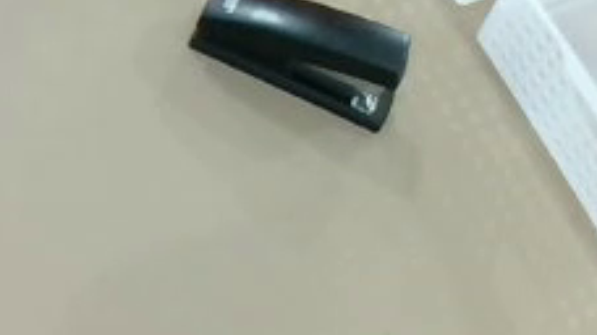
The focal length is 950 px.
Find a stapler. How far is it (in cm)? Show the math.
Pixel: (302, 56)
Edge pixels: (208, 1), (397, 87)
Apparent size = sqrt((397 - 208)^2 + (87 - 1)^2) = 208 px
Physical size ≈ 11.0 cm
Distance from the camera = focal length * physical size / apparent size = 950 * 11.0 / 208 = 50.2 cm
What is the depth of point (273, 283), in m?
0.49
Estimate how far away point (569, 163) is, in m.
0.53
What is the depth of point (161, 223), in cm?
49.0
